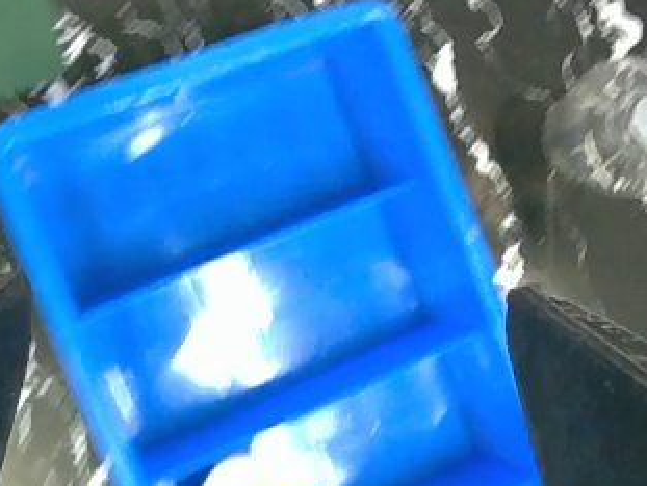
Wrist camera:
### From where this photo was taken, how far away is the spot at [629, 173]? No need to be exact. Tell me briefly.
In this image, the depth of the spot at [629, 173] is roughly 18in.

### From where this photo was taken, how far away is the spot at [294, 160]? No need to be exact. Tell me briefly.
In this image, the depth of the spot at [294, 160] is roughly 18in.

### From where this photo was taken, how far away is the spot at [593, 246]? No need to be exact. Tell me briefly.
In this image, the depth of the spot at [593, 246] is roughly 20in.

### From where this photo was taken, how far away is the spot at [154, 414]? No need to be exact. Tell me briefly.
In this image, the depth of the spot at [154, 414] is roughly 17in.

### From where this photo was taken, how far away is the spot at [300, 410]? No need to be exact. Tell me briefly.
In this image, the depth of the spot at [300, 410] is roughly 16in.

### From where this photo was taken, how far away is the spot at [579, 462]? No need to be exact. Tell me briefly.
In this image, the depth of the spot at [579, 462] is roughly 5in.

### Estimate, in the real 3D scene, the distance from the spot at [154, 414] to the spot at [629, 173]. No need to be exact. Tell me briefly.
The actual distance between the spot at [154, 414] and the spot at [629, 173] is close to 12in.

### Give the 3D distance separating the spot at [593, 246] and the spot at [300, 410]. No need to be exact. Tell me briefly.
Going straight from the spot at [593, 246] to the spot at [300, 410] covers 9in.

